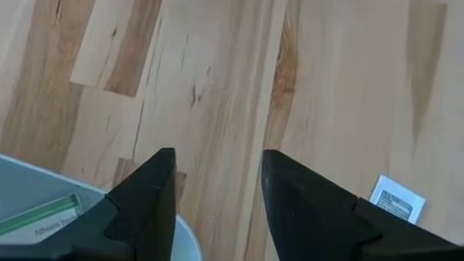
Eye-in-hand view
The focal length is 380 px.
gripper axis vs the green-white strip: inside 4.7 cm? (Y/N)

N

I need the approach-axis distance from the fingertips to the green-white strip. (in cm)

8.9

